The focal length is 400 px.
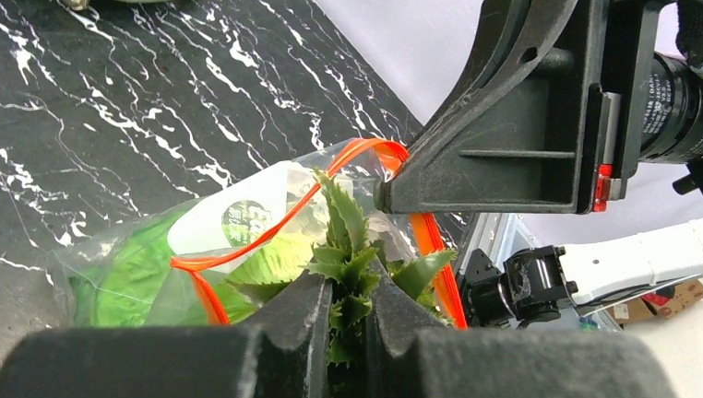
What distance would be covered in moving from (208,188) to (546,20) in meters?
0.336

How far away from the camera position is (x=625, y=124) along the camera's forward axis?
0.160m

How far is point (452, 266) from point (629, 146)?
18.25 inches

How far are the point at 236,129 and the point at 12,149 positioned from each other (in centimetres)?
20.2

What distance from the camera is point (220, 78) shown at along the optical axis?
0.476m

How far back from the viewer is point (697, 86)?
7.43 inches

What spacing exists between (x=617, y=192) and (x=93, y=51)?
450 millimetres

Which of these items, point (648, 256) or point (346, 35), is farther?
point (346, 35)

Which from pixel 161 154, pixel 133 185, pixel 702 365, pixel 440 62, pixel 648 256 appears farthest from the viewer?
pixel 702 365

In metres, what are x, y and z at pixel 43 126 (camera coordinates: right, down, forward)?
(-0.256, -0.060, 0.332)

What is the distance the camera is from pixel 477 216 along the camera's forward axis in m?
0.708

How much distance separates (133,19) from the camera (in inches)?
17.17

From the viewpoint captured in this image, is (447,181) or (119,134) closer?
(447,181)

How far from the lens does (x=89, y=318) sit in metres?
0.277

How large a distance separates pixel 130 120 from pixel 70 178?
0.083 metres

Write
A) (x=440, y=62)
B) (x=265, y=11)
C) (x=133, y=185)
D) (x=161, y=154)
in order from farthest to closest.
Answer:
(x=440, y=62) > (x=265, y=11) > (x=161, y=154) > (x=133, y=185)

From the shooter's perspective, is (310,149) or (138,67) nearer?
(138,67)

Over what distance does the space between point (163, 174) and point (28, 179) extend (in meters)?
0.102

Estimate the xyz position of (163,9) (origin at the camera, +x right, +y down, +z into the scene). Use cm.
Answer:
(-21.9, -22.1, 46.9)

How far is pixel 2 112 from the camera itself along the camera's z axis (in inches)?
12.51

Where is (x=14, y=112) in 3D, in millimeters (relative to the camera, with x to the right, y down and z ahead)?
(-273, -70, 323)

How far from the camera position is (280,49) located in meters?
0.570

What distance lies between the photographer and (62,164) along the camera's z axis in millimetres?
328
